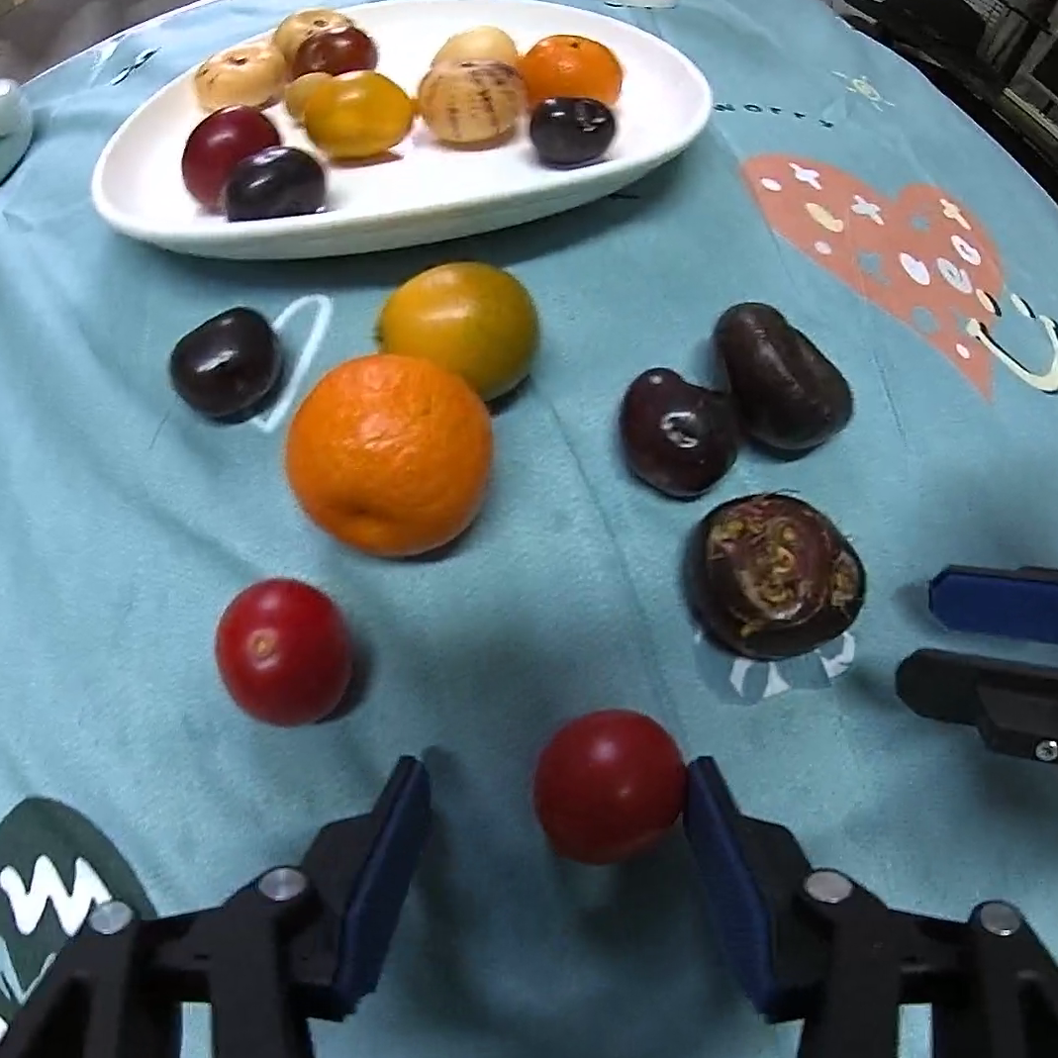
Compared with the spot now at the image centre, does the dark scarred fruit at [776, 589] slip out of the picture earlier or later when the camera turns right?

later

If this photo were turned upside down, would the dark scarred fruit at [776, 589] show up to the left or right of the yellow-green fruit at [461, 326]?

left

